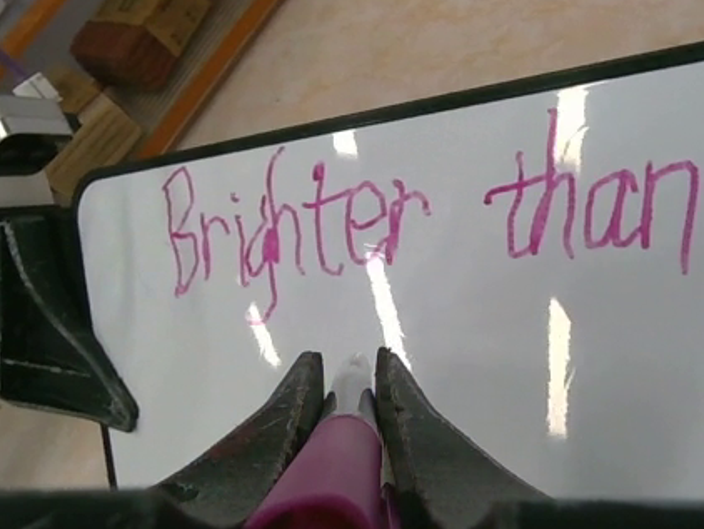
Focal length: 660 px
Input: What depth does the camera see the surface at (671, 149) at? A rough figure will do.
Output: Depth: 0.19 m.
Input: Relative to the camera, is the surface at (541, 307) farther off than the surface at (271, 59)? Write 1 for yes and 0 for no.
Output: 0
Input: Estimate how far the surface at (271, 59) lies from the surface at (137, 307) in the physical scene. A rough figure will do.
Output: Around 0.39 m.
